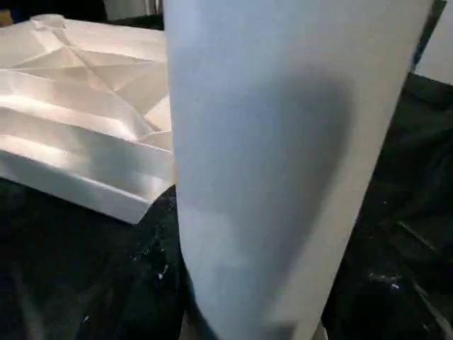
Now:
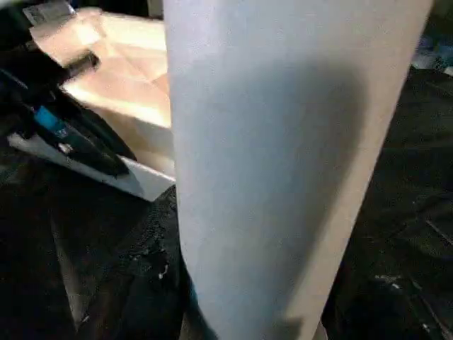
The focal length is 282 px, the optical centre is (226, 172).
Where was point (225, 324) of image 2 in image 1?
moved
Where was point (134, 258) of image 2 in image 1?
on the gripper
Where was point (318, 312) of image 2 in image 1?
on the gripper
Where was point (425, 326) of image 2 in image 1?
on the gripper
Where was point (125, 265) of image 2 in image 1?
on the gripper
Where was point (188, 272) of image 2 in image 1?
on the gripper
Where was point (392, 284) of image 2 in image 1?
on the gripper
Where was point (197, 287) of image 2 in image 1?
on the gripper
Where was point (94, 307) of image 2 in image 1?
on the gripper
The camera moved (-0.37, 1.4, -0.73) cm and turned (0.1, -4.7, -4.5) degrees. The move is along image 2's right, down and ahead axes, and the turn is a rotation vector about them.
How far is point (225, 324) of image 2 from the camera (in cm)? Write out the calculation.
Same point in image 1: it moved, so can't triangulate
Estimated depth: about 6.8 cm
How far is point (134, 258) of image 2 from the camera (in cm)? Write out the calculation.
Same point in image 1: it moves with the camera, so can't triangulate
Estimated depth: about 6.3 cm
